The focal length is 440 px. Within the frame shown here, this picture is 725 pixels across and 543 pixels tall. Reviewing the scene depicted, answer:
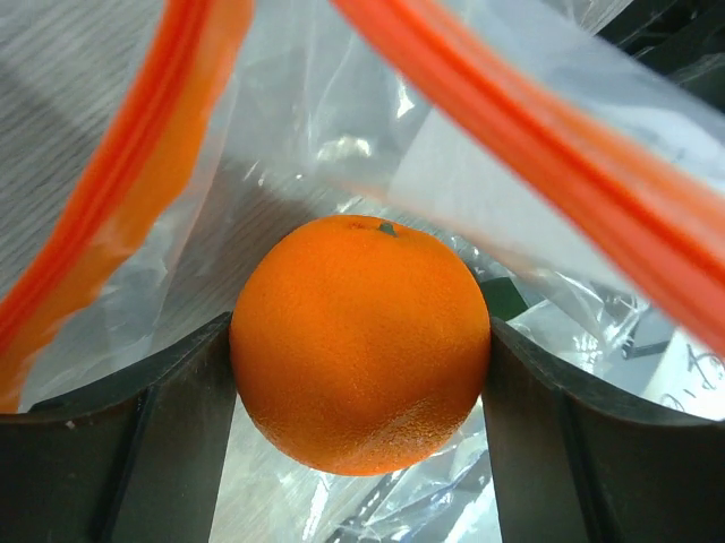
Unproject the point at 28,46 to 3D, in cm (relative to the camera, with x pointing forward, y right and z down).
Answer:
(10.5, -8.0, -5.4)

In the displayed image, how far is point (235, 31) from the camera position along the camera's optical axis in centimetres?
12.8

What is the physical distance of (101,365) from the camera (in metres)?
0.140

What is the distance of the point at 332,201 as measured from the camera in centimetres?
17.0

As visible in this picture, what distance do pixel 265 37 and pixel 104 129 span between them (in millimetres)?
54

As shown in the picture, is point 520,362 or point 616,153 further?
point 616,153

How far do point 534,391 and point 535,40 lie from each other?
0.156 m

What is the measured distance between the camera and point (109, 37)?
4.46 inches

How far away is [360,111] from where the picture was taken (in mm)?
163

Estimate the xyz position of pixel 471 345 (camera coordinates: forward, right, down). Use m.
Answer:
(0.113, 0.028, 0.018)

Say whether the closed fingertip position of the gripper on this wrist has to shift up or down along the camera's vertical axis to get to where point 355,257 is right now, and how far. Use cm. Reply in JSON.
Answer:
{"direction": "up", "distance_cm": 2.1}

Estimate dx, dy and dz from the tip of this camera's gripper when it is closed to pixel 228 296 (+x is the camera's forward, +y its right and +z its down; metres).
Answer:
(0.009, -0.046, -0.009)

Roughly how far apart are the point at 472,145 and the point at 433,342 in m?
0.120

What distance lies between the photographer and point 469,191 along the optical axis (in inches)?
8.07

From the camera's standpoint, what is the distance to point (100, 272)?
129mm

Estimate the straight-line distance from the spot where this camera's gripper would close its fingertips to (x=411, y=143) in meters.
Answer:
0.080

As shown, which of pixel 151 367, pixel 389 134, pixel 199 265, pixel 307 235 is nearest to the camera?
pixel 151 367

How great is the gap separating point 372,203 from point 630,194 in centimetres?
9.1

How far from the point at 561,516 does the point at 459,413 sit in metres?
0.037

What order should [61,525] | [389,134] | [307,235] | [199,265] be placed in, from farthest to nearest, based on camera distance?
1. [389,134]
2. [199,265]
3. [307,235]
4. [61,525]

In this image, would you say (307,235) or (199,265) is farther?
(199,265)

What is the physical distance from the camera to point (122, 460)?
0.073m

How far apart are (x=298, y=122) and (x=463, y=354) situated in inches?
3.72

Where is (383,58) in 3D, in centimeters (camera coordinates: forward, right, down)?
(16.1, 0.8, -7.8)

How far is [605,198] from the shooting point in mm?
133

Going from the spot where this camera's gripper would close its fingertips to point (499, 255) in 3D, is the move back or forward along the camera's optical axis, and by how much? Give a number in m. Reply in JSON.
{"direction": "forward", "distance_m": 0.082}
